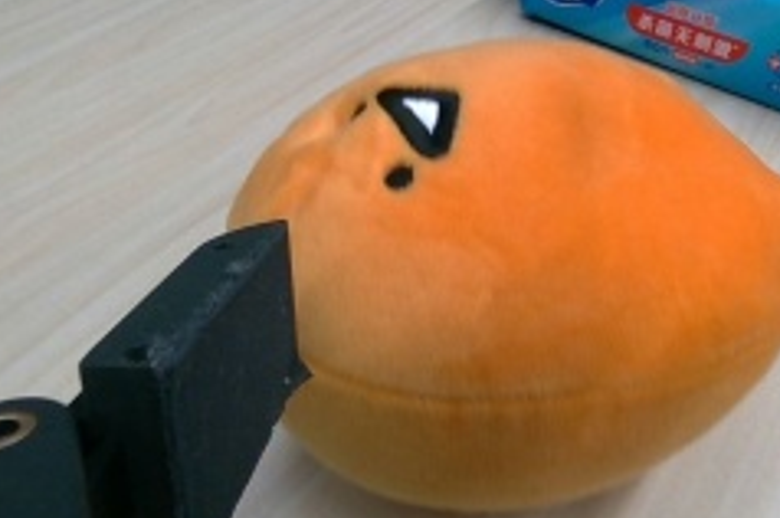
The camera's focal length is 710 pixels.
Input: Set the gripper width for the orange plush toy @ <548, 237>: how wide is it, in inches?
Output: 4.5 in.
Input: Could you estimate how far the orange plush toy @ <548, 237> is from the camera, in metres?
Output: 0.132 m.
